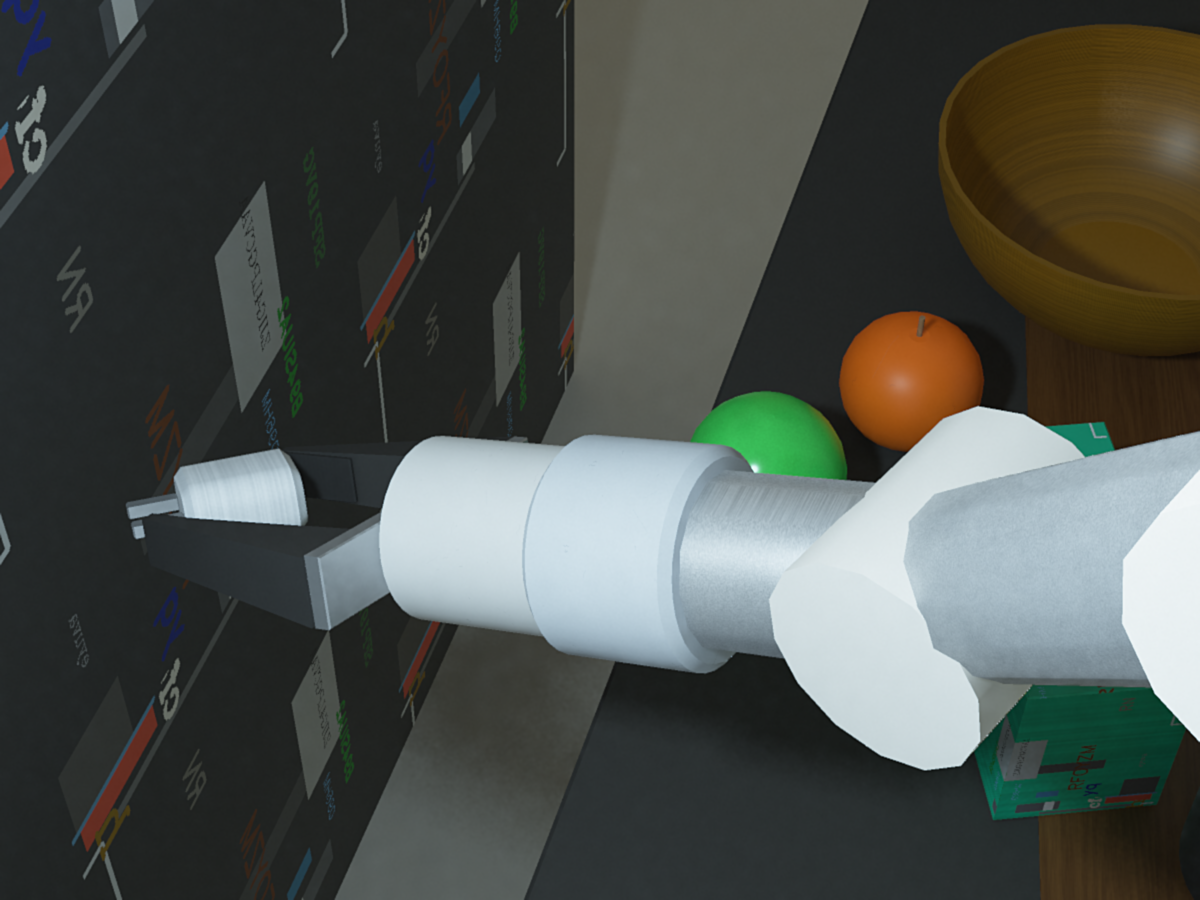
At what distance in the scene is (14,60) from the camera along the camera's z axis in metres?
0.765

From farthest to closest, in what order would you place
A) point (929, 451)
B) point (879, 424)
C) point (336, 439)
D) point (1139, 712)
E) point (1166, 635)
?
1. point (336, 439)
2. point (879, 424)
3. point (1139, 712)
4. point (929, 451)
5. point (1166, 635)

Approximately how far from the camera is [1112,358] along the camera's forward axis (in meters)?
0.940

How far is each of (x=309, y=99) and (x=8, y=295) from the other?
0.293 m

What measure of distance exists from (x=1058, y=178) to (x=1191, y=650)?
2.237 feet

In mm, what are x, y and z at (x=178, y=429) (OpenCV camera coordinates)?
(-202, -10, 993)

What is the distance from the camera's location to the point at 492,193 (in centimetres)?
142.5

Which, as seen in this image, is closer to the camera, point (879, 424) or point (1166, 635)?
point (1166, 635)

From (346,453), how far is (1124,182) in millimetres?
470

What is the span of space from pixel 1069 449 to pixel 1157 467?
0.493ft

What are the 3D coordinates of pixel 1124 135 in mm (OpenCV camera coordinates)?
(253, -152, 1001)

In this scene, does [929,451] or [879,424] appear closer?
[929,451]

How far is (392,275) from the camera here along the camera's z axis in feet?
4.115

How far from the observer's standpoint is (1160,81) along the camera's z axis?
0.990 m

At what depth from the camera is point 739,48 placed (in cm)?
211.3

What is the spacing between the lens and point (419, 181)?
1.262 meters

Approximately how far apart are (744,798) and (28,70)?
383 millimetres

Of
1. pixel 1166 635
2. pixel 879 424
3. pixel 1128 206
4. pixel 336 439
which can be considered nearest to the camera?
pixel 1166 635

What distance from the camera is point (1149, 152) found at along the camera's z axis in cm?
100.0

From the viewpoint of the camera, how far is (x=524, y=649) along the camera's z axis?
160.2cm

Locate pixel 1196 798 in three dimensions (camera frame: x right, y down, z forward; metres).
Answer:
(0.216, 0.126, 0.752)

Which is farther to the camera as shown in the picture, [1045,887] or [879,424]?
[879,424]

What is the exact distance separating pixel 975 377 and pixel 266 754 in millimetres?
550
